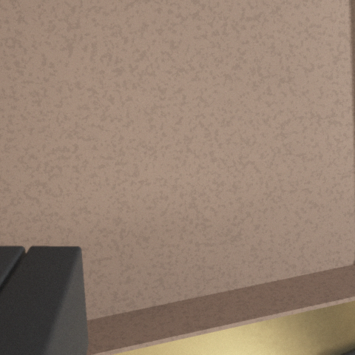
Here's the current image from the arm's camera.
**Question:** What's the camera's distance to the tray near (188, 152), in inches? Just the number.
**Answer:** 8.0

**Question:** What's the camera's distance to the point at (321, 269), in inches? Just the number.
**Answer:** 9.0

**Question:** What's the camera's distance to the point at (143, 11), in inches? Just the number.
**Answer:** 7.3

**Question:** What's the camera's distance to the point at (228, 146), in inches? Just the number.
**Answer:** 8.1

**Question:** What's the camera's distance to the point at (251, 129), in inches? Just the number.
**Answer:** 8.1

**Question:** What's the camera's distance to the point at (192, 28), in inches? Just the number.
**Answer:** 7.5

